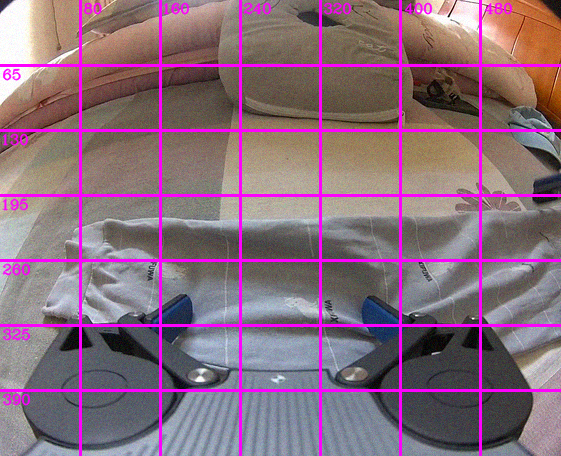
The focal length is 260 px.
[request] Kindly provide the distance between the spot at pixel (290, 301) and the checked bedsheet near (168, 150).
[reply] Just about 22.7 cm.
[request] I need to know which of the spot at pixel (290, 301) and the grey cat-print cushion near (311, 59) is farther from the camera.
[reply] The grey cat-print cushion near (311, 59) is further away.
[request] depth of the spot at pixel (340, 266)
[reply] It's about 16.4 cm away.
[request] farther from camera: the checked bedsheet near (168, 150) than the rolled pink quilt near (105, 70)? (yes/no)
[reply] no
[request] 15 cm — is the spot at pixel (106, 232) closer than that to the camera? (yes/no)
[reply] no
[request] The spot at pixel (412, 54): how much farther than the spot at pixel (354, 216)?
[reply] 24.3 cm.
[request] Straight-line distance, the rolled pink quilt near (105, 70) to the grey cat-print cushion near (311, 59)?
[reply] Just about 48.4 cm.
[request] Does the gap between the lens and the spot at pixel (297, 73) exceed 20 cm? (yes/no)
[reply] yes
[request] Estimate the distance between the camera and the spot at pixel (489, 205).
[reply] It's 21.0 cm away.
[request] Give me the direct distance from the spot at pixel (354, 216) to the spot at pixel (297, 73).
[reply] The distance is about 21.8 cm.
